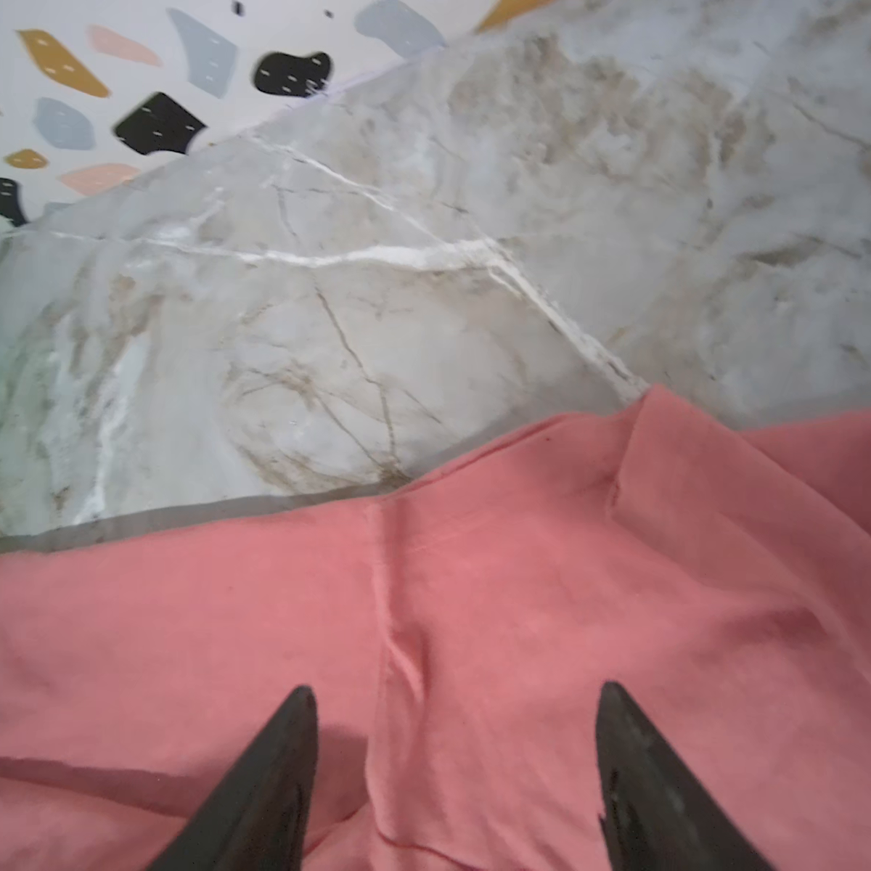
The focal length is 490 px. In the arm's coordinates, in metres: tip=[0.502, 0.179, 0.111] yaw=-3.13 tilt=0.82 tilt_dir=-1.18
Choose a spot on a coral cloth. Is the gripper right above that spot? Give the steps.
Coral cloth: at (867, 596)
Going straight down, the gripper lands at: (541, 650)
Gap right in the picture ≈ 0.093 m
Gap up in the picture ≈ 0.018 m
Picture right, in the arm's axes = (cos(yaw), sin(yaw)) = (cos(-3.13), sin(-3.13)) = (-1.000, -0.012)
Picture up, in the arm's axes = (-sin(yaw), cos(yaw)) = (0.012, -1.000)
Move = gap right * picture right + gap up * picture up = 0.093 * (-1.000, -0.012) + 0.018 * (0.012, -1.000) = (-0.093, -0.019) m
Target = tip + move = (0.502, 0.179) + (-0.093, -0.019) = (0.409, 0.160) m
Length of the move = sqrt((-0.093)^2 + (-0.019)^2) = 0.095 m
Lined up (within 0.02 m)? 0.095 >= 0.02, so no
